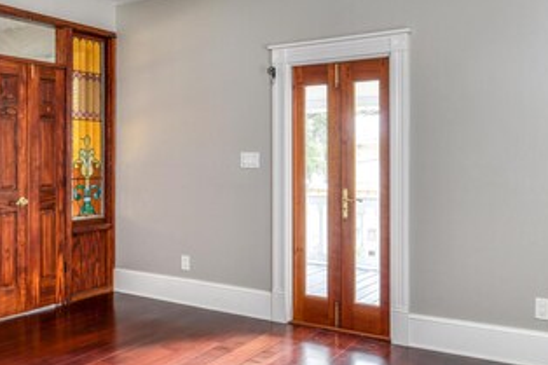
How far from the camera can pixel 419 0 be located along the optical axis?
13.6 ft

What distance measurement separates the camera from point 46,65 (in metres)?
4.86

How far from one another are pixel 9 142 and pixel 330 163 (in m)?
2.64

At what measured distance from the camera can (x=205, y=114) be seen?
16.6 ft

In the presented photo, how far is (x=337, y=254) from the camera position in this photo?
450 cm

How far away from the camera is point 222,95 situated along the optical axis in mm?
4980

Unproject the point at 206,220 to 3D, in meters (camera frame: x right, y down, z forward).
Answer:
(-0.61, 0.34, 5.09)

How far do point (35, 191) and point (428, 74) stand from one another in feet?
10.9

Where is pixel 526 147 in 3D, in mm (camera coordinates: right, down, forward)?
(1585, -226, 3852)

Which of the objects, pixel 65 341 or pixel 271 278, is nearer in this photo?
pixel 65 341

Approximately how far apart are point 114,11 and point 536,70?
12.5 ft

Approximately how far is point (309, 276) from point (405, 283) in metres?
0.79

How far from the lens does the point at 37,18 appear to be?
4.75m

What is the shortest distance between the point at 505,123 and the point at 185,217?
272 centimetres

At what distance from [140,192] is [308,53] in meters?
2.13

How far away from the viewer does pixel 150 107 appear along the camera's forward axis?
5.37 metres

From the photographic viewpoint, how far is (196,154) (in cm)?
514

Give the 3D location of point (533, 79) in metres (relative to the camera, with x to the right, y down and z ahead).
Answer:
(1.61, -0.65, 3.81)

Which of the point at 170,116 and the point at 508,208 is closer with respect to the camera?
the point at 508,208

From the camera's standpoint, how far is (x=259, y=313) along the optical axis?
482 cm
